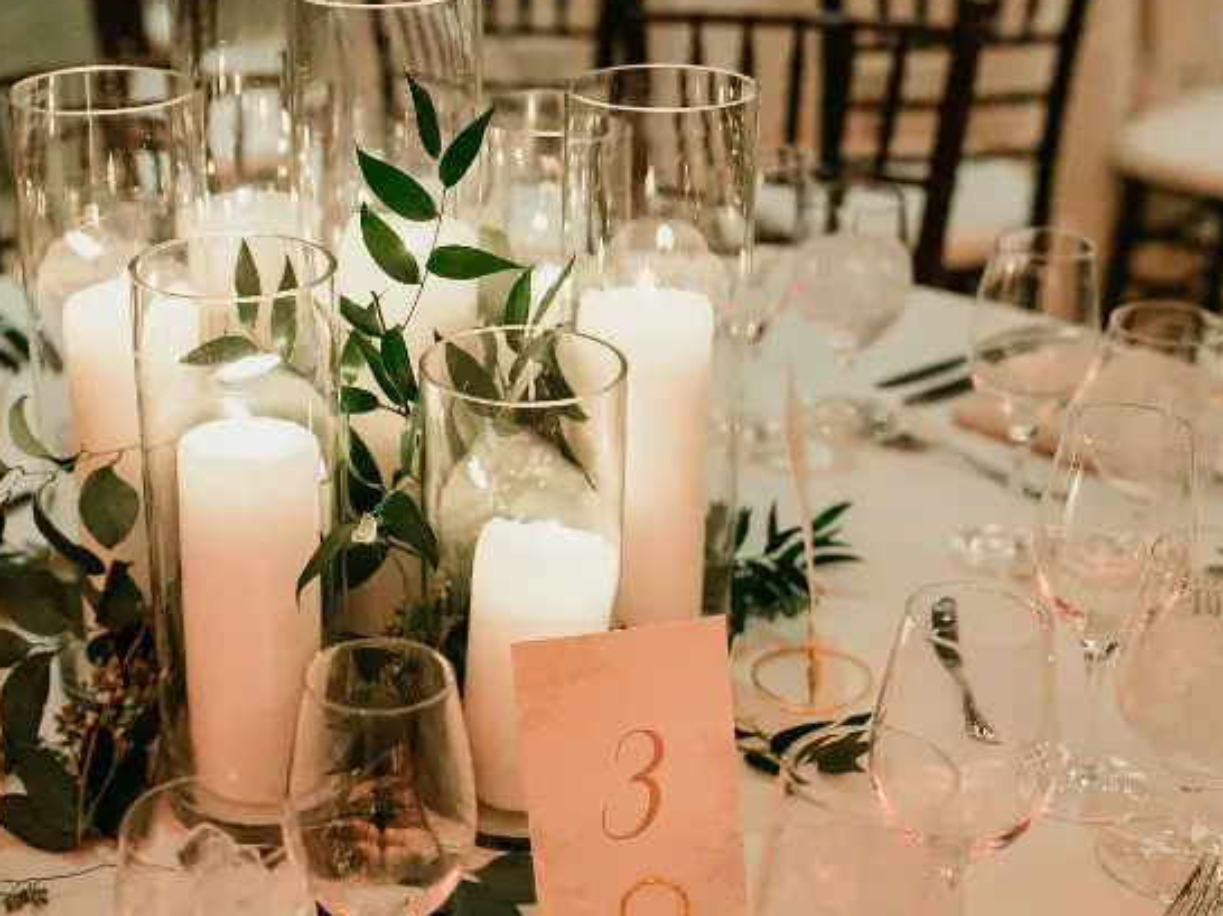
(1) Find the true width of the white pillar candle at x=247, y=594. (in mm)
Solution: The white pillar candle at x=247, y=594: about 65 millimetres.
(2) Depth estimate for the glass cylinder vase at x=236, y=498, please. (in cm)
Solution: I'd estimate 131.2 centimetres.
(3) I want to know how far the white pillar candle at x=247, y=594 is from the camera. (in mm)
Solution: 1334 millimetres from the camera.
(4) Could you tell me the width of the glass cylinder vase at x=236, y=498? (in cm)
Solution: Somewhere near 8.7 centimetres.
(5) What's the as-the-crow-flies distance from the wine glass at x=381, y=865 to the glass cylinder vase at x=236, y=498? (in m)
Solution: About 0.213 metres.
